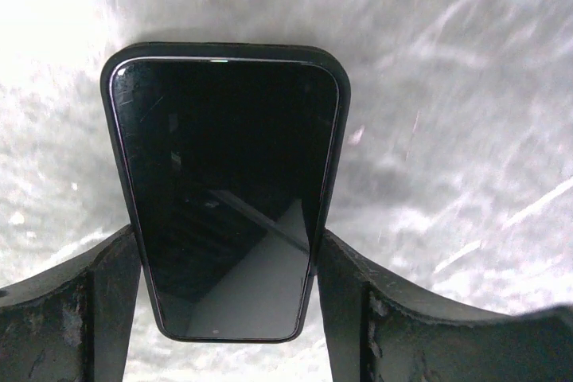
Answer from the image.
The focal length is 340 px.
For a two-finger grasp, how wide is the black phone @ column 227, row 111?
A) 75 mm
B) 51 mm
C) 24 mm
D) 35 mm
A) 75 mm
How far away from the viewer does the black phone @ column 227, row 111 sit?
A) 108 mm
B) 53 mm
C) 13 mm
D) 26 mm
A) 108 mm
